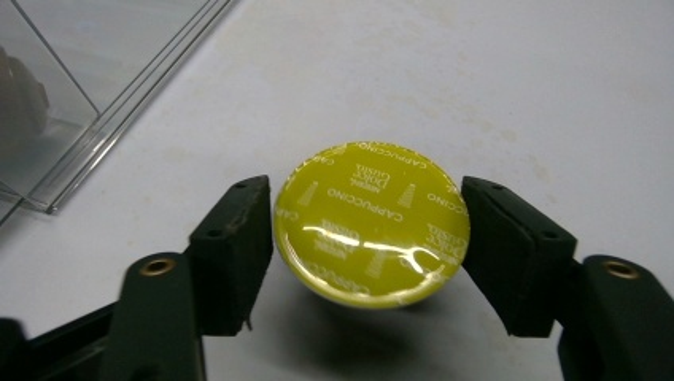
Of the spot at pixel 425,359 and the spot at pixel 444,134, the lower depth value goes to the spot at pixel 425,359.
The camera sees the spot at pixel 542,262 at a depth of 67 millimeters.
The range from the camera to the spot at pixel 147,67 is 179 millimeters.
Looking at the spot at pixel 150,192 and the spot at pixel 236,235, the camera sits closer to the spot at pixel 236,235.
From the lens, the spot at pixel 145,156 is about 150 millimeters away.
